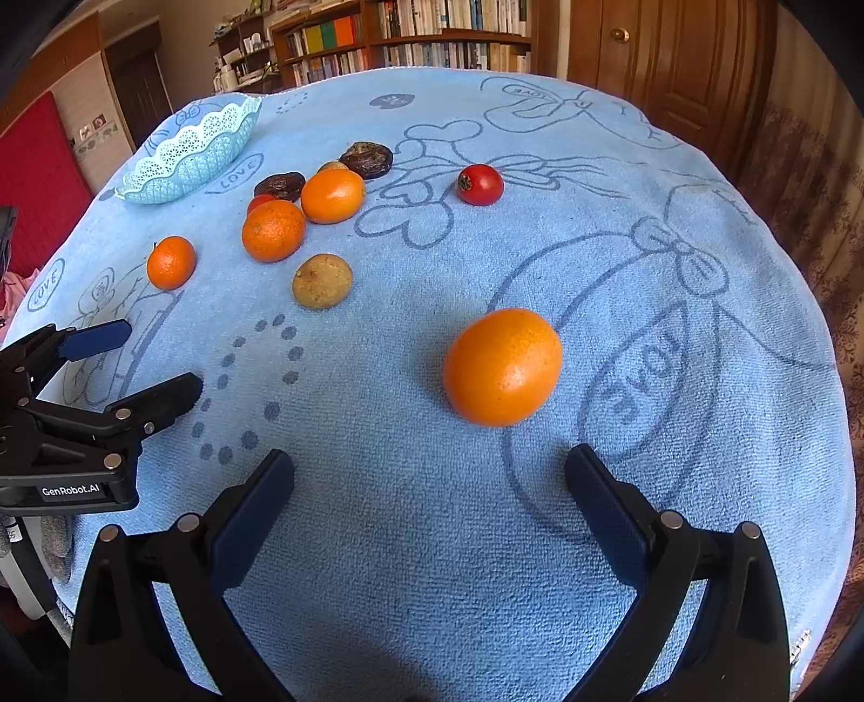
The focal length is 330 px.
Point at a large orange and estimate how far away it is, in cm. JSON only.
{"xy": [502, 366], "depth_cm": 9.6}
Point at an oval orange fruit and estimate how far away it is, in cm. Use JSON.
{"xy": [334, 193], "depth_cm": 17.6}
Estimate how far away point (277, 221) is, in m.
0.160
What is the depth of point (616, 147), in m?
0.250
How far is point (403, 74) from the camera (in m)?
0.402
